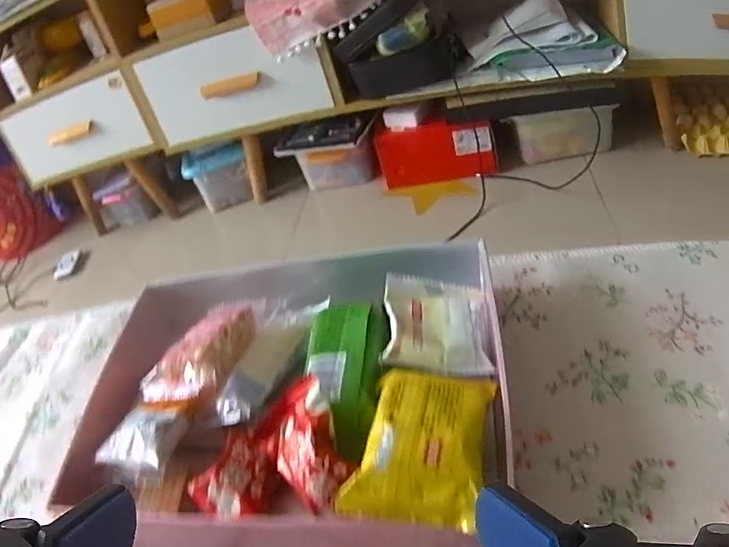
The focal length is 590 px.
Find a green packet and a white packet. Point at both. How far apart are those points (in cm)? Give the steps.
Green packet: pixel (345, 366), depth ≈ 31.2 cm
White packet: pixel (435, 323), depth ≈ 32.1 cm
Difference in the image plane ≈ 5.6 cm
Depth difference = 32.1 - 31.2 = 0.9 cm
Distance = √(difference in the image plane² + depth difference²) = √(5.6² + 0.9²) = 5.7 cm
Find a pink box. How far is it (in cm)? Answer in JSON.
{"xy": [275, 534], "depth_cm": 26.6}
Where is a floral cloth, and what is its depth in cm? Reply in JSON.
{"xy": [697, 397], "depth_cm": 27.8}
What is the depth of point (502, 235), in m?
0.93
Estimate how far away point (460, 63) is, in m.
0.92
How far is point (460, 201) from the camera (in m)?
1.02
